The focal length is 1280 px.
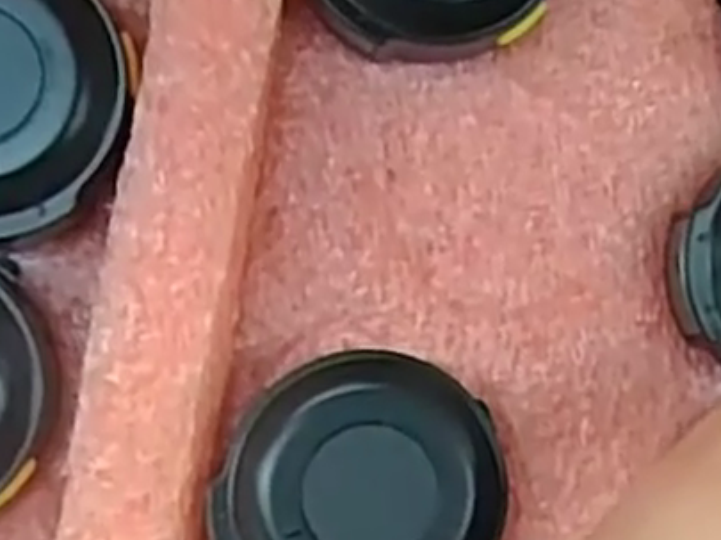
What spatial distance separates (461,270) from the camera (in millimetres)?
149

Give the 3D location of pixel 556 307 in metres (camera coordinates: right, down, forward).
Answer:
(0.023, 0.004, 0.148)

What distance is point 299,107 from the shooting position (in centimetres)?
14.6

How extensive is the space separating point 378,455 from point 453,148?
0.125 feet

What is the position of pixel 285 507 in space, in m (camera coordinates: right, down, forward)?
(-0.008, 0.024, 0.133)

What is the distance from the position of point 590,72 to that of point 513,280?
26 millimetres

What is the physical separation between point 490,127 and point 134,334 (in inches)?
1.88

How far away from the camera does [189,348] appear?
0.134 meters

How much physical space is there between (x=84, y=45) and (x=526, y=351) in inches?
2.30

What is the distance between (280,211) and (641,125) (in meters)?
0.044

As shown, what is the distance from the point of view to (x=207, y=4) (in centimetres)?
13.6

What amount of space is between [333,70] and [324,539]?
0.172ft

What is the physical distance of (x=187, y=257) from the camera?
135 millimetres

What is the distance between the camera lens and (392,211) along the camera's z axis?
0.486 ft

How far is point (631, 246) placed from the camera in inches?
5.86

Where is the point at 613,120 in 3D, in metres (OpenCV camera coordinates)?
(0.030, -0.018, 0.150)

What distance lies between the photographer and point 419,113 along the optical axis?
0.489ft

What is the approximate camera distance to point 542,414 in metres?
0.146
